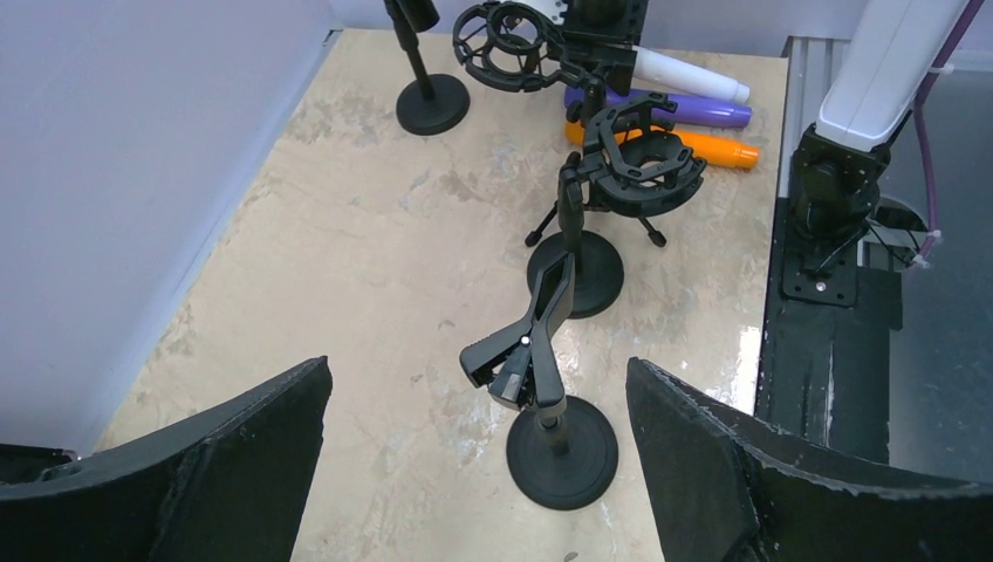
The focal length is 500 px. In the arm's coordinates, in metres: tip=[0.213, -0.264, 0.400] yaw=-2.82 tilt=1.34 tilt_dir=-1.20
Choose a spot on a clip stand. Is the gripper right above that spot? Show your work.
Clip stand: at (512, 350)
Where the gripper would land: (564, 497)
Error right in the image ≈ -0.003 m
Error up in the image ≈ 0.037 m
Image right, in the arm's axes = (cos(yaw), sin(yaw)) = (cos(-2.82), sin(-2.82)) = (-0.949, -0.316)
Image up, in the arm's axes = (-sin(yaw), cos(yaw)) = (0.316, -0.949)
Move = error right · image right + error up · image up = -0.003 · (-0.949, -0.316) + 0.037 · (0.316, -0.949) = (0.015, -0.034) m
Goal = tip + move = (0.213, -0.264) + (0.015, -0.034) = (0.228, -0.298) m
Length of the move = √(0.015² + (-0.034)²) = 0.037 m
Lined up (within 0.02 m)? 0.037 ≥ 0.02, so no
